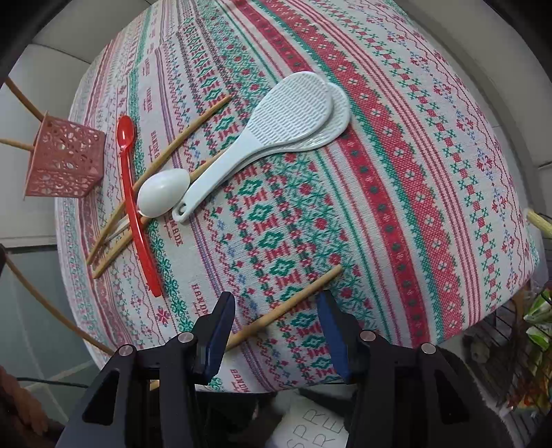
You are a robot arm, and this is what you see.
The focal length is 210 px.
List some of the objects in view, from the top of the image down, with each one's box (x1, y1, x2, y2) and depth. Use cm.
- white rice paddle: [172, 72, 332, 223], 10.4 cm
- white rice paddle: [227, 83, 351, 178], 10.0 cm
- red plastic spoon: [116, 115, 161, 297], 14.1 cm
- wooden chopstick: [92, 150, 224, 279], 14.8 cm
- white plastic spoon: [137, 169, 190, 218], 12.6 cm

